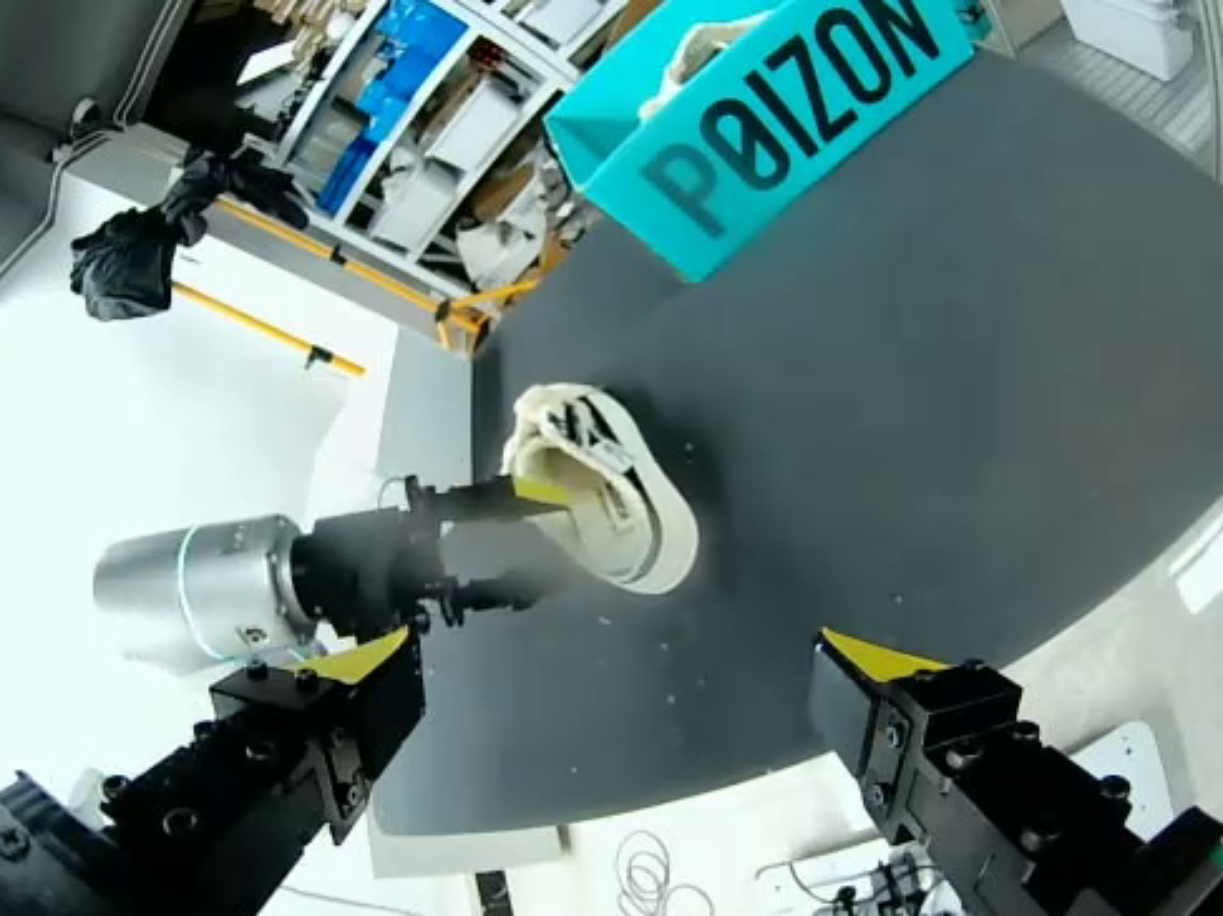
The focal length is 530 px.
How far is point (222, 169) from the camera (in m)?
1.463
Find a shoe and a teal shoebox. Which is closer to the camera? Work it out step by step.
Shoe: pixel (625, 524), depth ≈ 39.1 cm
Teal shoebox: pixel (859, 33), depth ≈ 30.6 cm
Comparison: 30.6 < 39.1
Closer to the camera: teal shoebox
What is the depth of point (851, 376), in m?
0.344
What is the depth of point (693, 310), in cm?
49.0
